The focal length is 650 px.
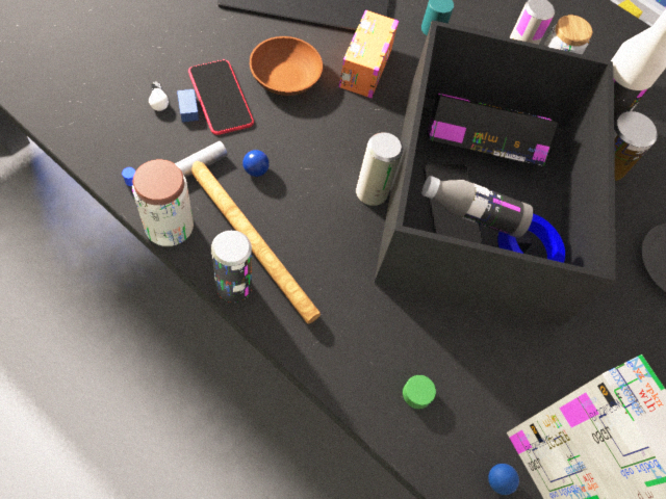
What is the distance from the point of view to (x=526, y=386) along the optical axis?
0.960 metres

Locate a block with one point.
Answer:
[187,105]

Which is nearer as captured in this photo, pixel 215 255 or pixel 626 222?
pixel 215 255

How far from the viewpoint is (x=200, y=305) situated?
1.716 meters

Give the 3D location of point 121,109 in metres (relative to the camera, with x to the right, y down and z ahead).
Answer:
(-0.361, -0.238, 1.110)

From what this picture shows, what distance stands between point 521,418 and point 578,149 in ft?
1.521

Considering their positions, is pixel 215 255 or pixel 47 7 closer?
pixel 215 255

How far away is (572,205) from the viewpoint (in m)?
1.060

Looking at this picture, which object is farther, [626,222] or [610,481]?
[626,222]

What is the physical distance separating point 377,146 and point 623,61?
0.425 m

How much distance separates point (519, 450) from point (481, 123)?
20.45 inches

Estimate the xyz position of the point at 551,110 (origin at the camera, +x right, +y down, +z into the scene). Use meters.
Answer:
(0.388, -0.247, 1.159)

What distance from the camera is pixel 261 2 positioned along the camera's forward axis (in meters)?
1.245

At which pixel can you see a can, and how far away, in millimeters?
(379, 168), 978 millimeters

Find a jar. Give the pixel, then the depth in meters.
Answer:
(163, 202), 0.890 meters

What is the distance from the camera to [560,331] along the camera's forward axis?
1.007 m

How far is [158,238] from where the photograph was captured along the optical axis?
3.201 ft

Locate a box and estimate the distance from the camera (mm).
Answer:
(367, 54), 1131 mm

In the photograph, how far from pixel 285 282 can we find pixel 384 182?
0.219m

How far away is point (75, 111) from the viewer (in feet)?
3.602

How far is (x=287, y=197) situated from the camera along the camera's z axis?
3.496ft
